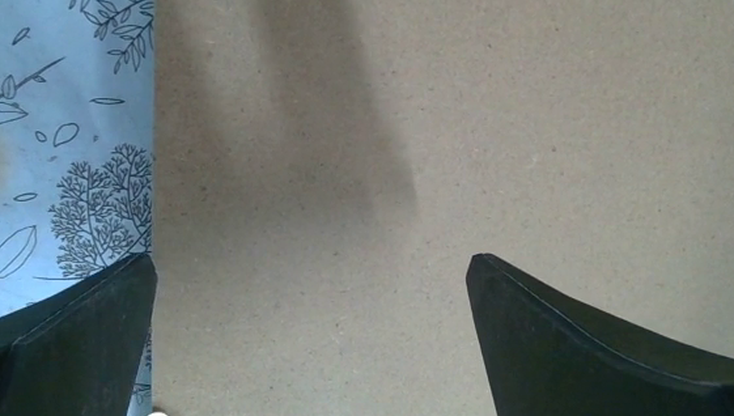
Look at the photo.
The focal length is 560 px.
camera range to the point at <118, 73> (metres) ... 0.149
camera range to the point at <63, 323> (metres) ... 0.091
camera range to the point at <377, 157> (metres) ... 0.166
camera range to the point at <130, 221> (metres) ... 0.167
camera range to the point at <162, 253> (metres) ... 0.152
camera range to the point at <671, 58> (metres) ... 0.196
